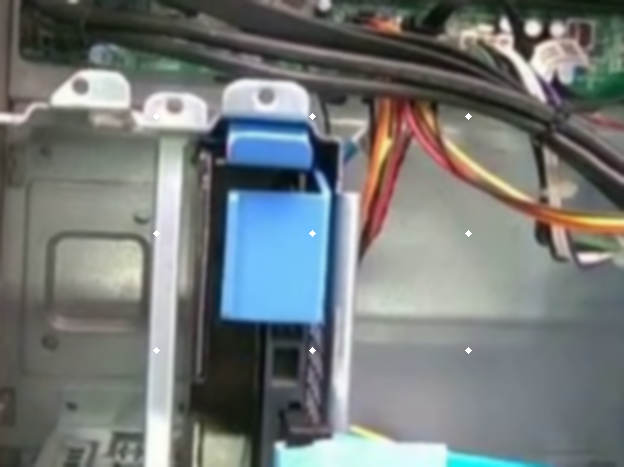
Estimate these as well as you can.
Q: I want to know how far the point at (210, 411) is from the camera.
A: Roughly 18.8 centimeters from the viewpoint.
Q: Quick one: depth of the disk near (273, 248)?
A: It's 18.1 centimeters away.
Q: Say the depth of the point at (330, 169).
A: Approximately 19.4 centimeters.
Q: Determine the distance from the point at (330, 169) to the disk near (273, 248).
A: Best guess: 2.4 centimeters.
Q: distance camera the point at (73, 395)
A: Somewhere near 33.2 centimeters.
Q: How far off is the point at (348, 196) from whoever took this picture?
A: Estimated at 19.2 centimeters.
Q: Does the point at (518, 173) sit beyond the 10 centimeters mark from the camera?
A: yes
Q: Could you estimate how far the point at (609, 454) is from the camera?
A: The camera is 36.5 centimeters from the point at (609, 454).
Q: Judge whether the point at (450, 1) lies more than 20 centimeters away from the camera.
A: yes
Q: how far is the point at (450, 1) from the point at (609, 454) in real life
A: It comes to 19.5 centimeters.
